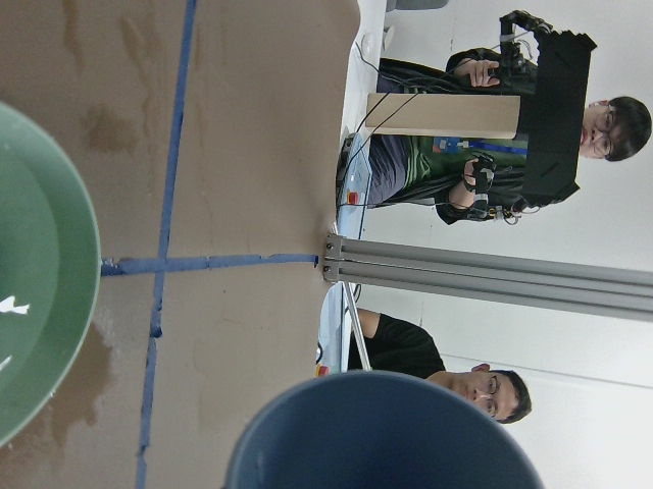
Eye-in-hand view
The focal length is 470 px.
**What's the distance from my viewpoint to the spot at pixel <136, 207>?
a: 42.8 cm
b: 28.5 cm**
b: 28.5 cm

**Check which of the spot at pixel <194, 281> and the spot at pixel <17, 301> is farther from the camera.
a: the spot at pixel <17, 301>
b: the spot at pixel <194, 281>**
b: the spot at pixel <194, 281>

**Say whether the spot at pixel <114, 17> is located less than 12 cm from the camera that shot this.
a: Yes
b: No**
b: No

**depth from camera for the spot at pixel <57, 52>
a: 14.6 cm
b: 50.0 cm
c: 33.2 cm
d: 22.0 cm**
d: 22.0 cm

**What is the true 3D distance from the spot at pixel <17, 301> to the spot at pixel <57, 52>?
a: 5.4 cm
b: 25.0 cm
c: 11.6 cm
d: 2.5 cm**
c: 11.6 cm

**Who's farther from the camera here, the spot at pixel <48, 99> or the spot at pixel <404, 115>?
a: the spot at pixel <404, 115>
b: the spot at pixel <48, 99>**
a: the spot at pixel <404, 115>

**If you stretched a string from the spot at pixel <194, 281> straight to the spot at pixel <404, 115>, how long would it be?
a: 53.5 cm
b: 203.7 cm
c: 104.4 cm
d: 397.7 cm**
c: 104.4 cm

